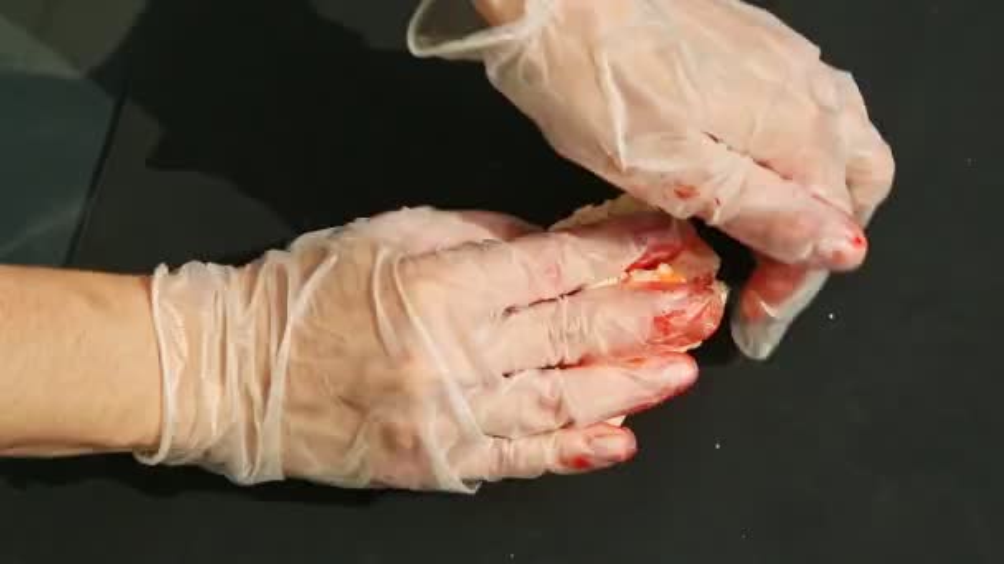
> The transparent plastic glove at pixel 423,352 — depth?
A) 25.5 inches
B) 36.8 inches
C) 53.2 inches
A
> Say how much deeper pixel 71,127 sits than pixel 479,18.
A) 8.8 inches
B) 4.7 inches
B
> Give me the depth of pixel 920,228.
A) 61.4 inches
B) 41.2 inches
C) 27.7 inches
C
